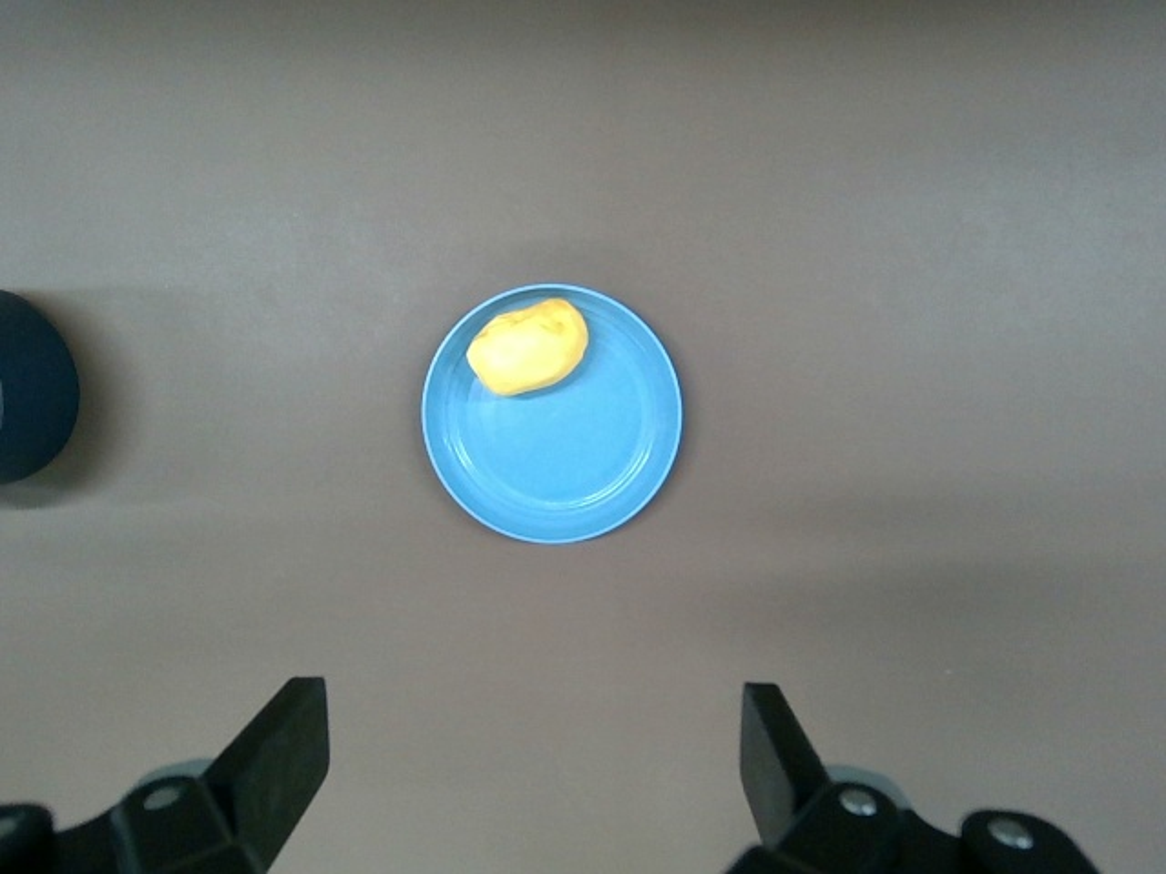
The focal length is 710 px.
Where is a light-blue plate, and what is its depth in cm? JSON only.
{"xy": [552, 465], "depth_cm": 56.0}
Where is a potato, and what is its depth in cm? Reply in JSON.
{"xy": [529, 350], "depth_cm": 50.7}
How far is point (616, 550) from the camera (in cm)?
57.2
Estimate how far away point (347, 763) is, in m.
0.598
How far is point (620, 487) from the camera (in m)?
0.559
